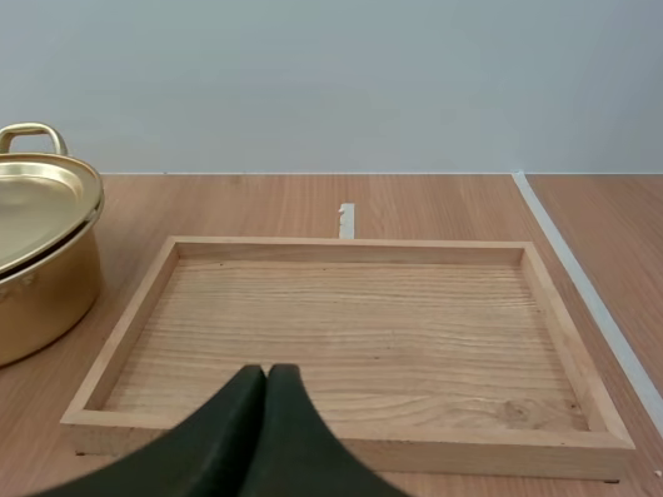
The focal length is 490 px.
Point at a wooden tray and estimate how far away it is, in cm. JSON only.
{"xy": [440, 354], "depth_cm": 27.5}
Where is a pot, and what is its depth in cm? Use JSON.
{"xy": [10, 264], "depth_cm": 24.8}
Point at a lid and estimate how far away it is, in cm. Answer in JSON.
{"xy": [21, 202], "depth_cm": 30.2}
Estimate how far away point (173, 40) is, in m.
0.413
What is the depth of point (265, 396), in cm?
10.1
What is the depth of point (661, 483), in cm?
22.0
